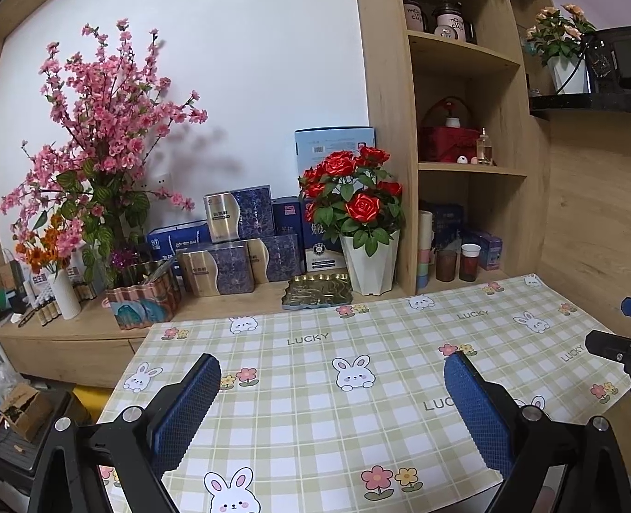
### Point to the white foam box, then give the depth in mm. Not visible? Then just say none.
none

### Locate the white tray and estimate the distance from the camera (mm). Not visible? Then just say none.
none

